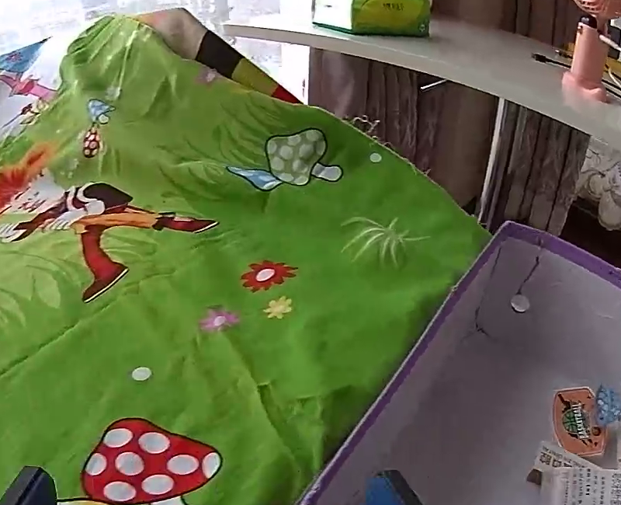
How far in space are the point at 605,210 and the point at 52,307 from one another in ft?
5.654

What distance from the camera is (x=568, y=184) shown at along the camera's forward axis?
134.7cm

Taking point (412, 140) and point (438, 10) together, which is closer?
point (438, 10)

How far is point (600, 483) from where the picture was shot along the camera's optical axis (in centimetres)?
24.3

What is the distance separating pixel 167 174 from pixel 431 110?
0.994m

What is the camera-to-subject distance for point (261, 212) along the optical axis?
0.361 metres

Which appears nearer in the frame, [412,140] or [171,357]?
[171,357]

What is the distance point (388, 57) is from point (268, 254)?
0.312 m

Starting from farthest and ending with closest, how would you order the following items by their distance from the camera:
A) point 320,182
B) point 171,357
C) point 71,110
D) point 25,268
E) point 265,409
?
point 71,110 → point 320,182 → point 25,268 → point 171,357 → point 265,409

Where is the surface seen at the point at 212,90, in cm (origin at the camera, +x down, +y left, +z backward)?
(-14.7, 8.1, -40.7)

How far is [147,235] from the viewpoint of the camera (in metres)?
0.344

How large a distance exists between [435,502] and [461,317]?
0.134 metres

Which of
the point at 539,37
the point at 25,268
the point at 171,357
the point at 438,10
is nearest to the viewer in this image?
the point at 171,357

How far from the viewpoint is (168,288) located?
292mm

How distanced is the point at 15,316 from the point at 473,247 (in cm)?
33.3

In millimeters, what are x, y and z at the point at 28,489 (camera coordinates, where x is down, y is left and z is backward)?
(48, 58, -78)

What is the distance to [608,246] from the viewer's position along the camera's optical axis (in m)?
1.485

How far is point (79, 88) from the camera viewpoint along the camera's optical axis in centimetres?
43.1

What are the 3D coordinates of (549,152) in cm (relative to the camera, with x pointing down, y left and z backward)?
(-33.3, -74.7, -134.0)

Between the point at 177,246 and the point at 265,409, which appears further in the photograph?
the point at 177,246

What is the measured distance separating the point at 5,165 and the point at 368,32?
0.457 meters

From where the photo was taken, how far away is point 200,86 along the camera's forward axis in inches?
16.10

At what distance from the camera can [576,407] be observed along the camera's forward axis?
34.6 centimetres
